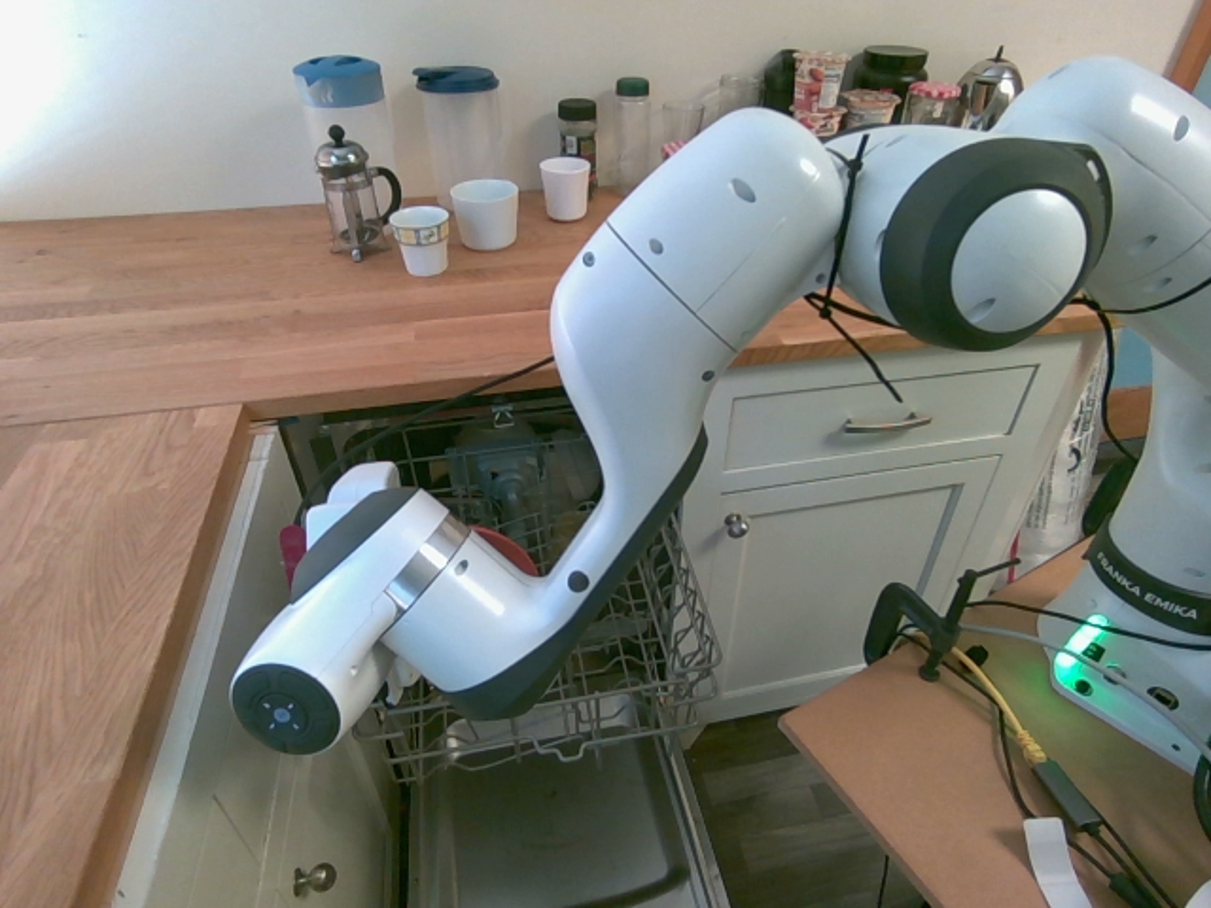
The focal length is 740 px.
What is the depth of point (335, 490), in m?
0.607
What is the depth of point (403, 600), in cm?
46.2
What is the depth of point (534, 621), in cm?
47.7
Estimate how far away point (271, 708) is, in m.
0.442
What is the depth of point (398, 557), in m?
0.461
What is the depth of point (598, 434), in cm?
40.8
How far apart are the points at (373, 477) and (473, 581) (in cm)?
19.1
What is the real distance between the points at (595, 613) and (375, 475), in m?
0.259
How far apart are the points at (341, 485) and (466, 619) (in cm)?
21.0
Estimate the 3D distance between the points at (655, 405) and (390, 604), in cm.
21.0
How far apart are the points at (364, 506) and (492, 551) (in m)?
0.091
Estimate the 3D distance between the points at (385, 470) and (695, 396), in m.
0.342
